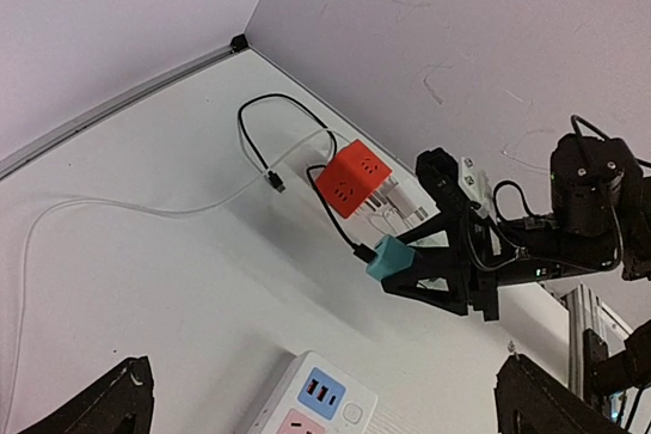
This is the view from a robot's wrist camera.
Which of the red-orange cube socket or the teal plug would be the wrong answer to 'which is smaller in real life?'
the red-orange cube socket
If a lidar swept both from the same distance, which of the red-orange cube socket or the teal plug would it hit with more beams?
the red-orange cube socket
